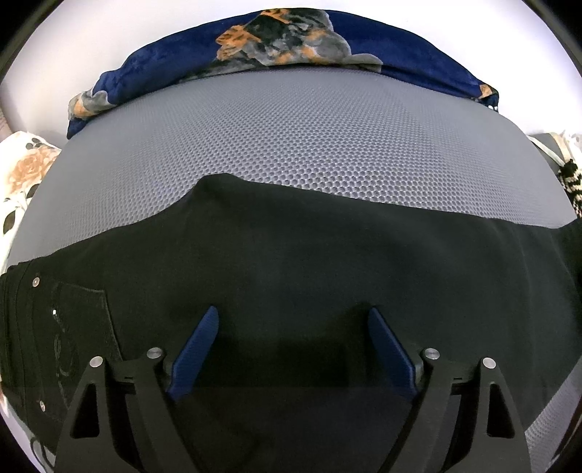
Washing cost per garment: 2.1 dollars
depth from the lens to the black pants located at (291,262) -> 0.126 meters
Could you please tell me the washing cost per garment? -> The washing cost per garment is 2.1 dollars.
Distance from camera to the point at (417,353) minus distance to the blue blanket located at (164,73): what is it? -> -0.194 meters
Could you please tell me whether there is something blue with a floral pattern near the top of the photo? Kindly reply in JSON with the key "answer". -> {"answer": "yes"}
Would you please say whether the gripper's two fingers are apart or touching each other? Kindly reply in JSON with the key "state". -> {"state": "apart"}
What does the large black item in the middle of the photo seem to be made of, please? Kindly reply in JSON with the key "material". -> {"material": "fabric"}
